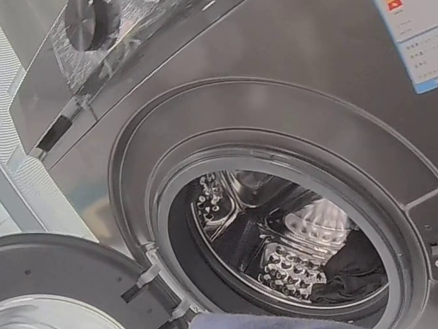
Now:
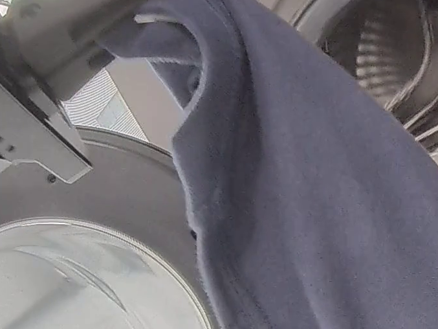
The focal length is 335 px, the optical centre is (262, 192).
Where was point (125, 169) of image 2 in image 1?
[74, 263]
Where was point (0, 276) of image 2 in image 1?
out of view
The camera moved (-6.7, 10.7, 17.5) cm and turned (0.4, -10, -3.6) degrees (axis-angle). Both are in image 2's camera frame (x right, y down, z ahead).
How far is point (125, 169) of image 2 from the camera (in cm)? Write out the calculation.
Same point in image 1: (74, 263)
Lens distortion: too large to triangulate
Depth by eye ≈ 28.2 cm
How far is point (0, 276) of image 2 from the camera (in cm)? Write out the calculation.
Same point in image 1: out of view, so can't triangulate
Depth by eye ≈ 25.6 cm
